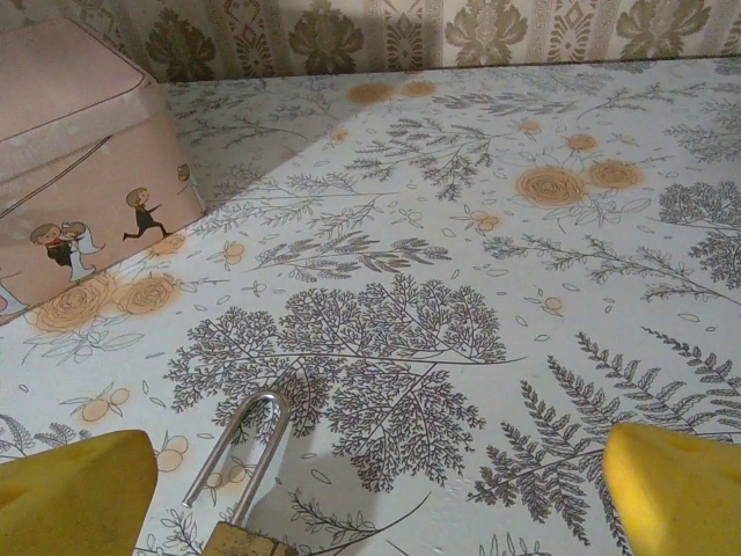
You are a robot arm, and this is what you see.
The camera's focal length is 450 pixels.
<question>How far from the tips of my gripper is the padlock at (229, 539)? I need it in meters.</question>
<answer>approximately 0.090 m</answer>
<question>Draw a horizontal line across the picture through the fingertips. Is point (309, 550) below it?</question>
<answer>yes</answer>
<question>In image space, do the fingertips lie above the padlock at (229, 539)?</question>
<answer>yes</answer>
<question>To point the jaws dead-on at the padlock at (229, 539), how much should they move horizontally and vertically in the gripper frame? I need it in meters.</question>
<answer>left by 0.049 m and down by 0.070 m</answer>
